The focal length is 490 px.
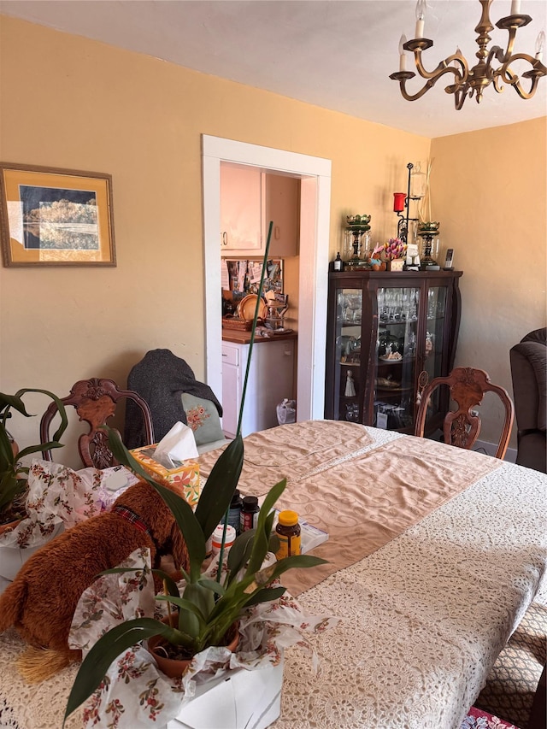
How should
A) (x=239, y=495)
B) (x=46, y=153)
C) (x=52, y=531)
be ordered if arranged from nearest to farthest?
(x=52, y=531) → (x=239, y=495) → (x=46, y=153)

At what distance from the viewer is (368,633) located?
0.82 metres

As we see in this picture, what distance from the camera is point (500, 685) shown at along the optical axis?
110cm

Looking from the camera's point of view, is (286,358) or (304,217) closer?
(304,217)

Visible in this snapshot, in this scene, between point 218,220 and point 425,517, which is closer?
point 425,517

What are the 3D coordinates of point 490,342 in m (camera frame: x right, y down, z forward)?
(1.60, -0.16, 3.58)

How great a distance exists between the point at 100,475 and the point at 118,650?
0.58 m

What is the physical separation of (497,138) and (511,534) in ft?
10.1

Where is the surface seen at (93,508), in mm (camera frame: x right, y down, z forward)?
(-358, 288, 967)

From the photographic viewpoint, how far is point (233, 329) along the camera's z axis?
382 cm

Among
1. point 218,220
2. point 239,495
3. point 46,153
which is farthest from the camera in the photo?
point 218,220

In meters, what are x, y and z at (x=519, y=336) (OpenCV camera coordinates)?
(1.73, -0.20, 3.41)

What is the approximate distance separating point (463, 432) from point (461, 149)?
8.13 ft

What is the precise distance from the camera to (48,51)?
6.37 feet

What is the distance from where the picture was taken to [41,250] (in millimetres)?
2018

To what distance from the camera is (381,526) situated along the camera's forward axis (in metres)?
1.18

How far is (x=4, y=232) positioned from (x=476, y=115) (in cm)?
281

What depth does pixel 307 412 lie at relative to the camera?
329 cm

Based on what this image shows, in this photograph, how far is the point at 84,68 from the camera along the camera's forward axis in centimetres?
204

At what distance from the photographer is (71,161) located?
6.77ft

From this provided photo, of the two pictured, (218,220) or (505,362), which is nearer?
(218,220)

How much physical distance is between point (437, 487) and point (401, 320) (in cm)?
210

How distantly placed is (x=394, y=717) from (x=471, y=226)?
3502 millimetres
